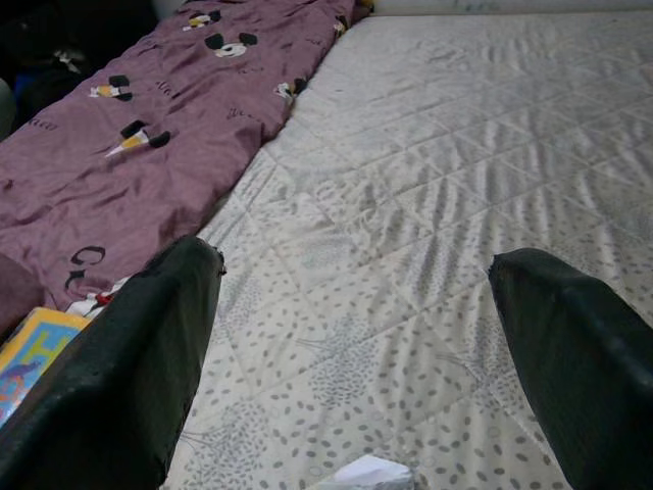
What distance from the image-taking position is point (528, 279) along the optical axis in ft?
0.279

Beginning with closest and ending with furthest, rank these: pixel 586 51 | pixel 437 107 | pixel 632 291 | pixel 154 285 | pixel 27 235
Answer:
pixel 154 285 → pixel 632 291 → pixel 27 235 → pixel 437 107 → pixel 586 51

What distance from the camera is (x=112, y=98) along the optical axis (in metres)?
0.959

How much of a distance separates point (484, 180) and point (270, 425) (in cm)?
44.9

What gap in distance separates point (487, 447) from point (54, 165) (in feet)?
2.733

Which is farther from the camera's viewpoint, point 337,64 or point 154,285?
point 337,64

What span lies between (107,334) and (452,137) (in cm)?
71.8

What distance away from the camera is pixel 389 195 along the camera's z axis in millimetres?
612

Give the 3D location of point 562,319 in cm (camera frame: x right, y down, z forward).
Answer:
(4.1, 1.3, 7.3)

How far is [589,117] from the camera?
0.710 m

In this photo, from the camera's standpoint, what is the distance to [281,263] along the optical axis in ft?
1.770

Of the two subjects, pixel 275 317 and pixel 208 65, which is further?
pixel 208 65

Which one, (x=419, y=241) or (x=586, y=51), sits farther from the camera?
(x=586, y=51)

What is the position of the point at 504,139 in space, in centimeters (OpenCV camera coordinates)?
(29.4, -17.1, 68.7)

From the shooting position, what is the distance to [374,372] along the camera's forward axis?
41.4 centimetres

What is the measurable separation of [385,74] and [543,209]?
1.688 feet

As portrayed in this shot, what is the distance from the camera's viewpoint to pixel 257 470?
14.26 inches

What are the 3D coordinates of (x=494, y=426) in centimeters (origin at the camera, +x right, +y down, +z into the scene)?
(14.7, 16.0, 36.5)

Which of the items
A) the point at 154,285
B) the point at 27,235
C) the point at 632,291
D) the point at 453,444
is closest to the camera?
the point at 154,285

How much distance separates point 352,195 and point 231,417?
350 millimetres

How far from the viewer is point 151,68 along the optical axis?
1040mm

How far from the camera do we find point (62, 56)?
124.5 centimetres

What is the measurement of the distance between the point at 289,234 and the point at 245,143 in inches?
9.48
